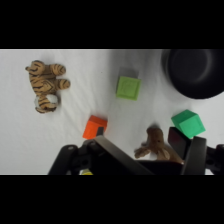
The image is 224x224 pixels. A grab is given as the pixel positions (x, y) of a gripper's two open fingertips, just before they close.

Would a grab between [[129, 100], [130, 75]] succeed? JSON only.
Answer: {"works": true}

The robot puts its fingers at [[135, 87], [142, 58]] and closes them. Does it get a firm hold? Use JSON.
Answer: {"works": false, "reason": "finger_hits_object"}

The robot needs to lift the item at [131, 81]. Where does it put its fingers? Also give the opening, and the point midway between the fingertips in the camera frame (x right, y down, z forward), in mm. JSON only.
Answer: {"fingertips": [[113, 85], [141, 90]], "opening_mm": 78, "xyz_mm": [42, -71, 336]}

